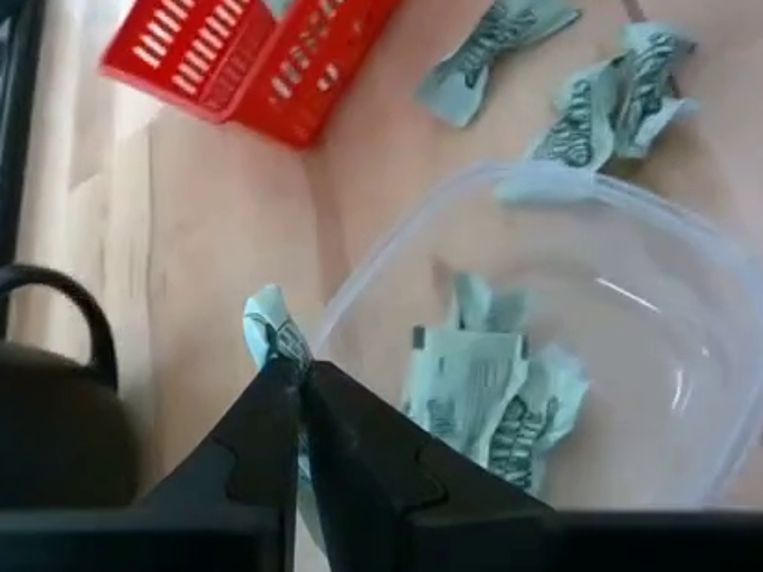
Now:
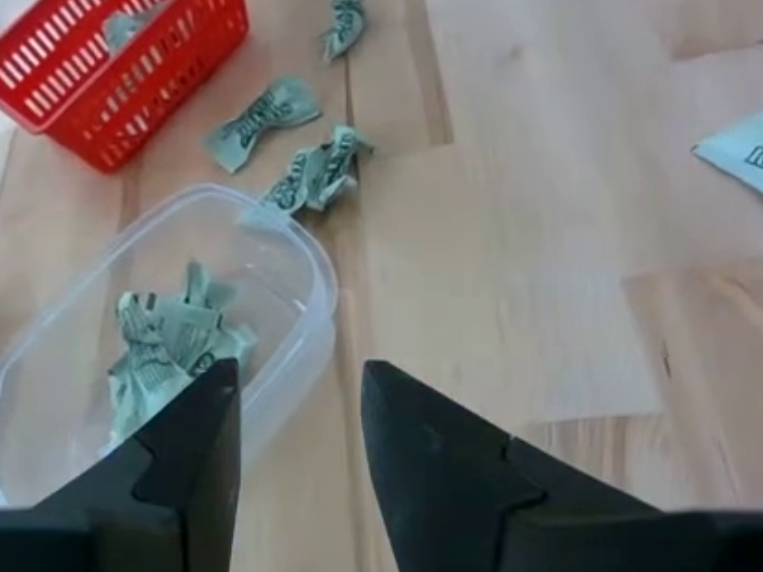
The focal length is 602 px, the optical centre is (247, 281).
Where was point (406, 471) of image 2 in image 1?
on the gripper
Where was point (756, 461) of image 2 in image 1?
out of view
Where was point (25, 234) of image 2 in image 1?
[197, 252]
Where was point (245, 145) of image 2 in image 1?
[472, 84]
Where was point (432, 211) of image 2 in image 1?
out of view
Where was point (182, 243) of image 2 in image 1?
[414, 235]
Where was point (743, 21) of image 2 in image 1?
out of view
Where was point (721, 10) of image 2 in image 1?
out of view
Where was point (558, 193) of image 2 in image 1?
out of view
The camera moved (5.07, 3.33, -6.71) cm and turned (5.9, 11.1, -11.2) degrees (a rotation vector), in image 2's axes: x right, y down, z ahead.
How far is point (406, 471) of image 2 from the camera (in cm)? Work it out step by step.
Match in image 1: it moves with the camera, so can't triangulate
Estimated depth ≈ 8.3 cm
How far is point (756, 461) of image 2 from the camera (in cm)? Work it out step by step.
Match in image 1: out of view, so can't triangulate
Estimated depth ≈ 16.9 cm
